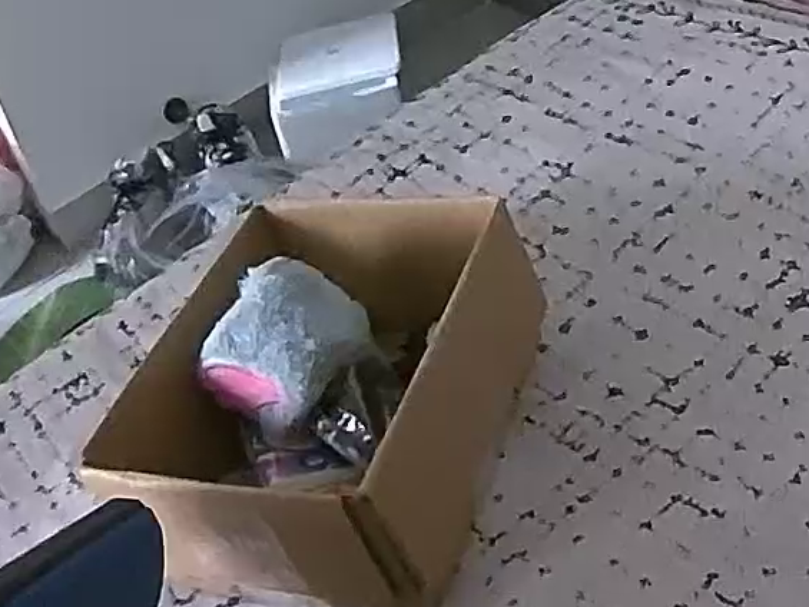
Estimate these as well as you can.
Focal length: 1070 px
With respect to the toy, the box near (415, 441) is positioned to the right in the frame.
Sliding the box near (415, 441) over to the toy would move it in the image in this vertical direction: up.
